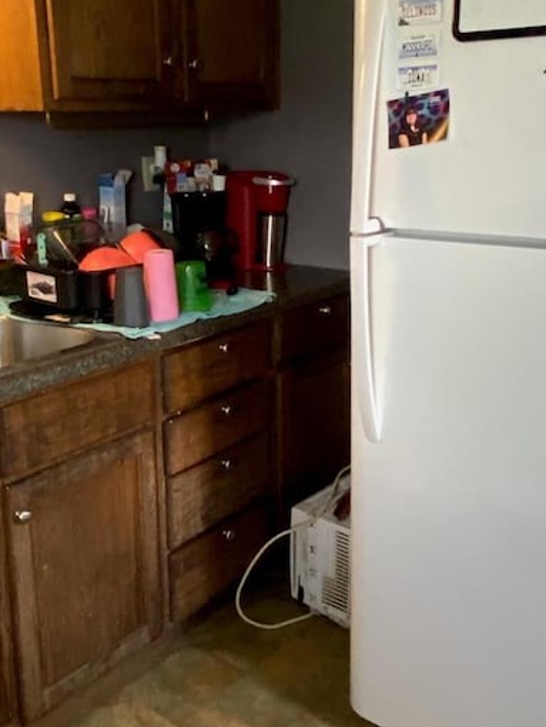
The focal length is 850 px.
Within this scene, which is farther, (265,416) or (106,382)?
(265,416)

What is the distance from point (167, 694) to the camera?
2138 millimetres

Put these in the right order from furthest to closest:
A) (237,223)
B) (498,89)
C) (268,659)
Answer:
(237,223)
(268,659)
(498,89)

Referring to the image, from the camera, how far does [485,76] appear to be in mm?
1416

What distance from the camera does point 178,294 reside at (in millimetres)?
2167

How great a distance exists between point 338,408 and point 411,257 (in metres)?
1.17

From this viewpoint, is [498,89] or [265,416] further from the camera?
[265,416]

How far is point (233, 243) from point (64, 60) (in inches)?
32.3

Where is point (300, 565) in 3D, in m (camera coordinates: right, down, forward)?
(0.08, 0.56, 2.42)

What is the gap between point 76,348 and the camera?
1.86 meters

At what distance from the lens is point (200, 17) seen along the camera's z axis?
238 cm

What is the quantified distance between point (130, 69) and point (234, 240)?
68cm

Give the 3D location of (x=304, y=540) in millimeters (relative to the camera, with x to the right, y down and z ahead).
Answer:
(86, 490, 2385)

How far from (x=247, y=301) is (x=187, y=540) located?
65cm

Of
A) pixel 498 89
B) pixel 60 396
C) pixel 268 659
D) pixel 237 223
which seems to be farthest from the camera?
pixel 237 223

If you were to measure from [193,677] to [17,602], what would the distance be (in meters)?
0.59

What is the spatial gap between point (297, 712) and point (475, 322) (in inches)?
43.5

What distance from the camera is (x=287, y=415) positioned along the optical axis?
2.47 meters

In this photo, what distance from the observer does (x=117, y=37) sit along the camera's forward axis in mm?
2155

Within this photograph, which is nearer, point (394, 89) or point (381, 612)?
point (394, 89)

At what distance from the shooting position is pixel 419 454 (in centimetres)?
167

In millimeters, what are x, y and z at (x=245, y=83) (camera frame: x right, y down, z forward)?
(-84, -874, 2587)

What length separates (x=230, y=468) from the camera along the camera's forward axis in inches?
90.8
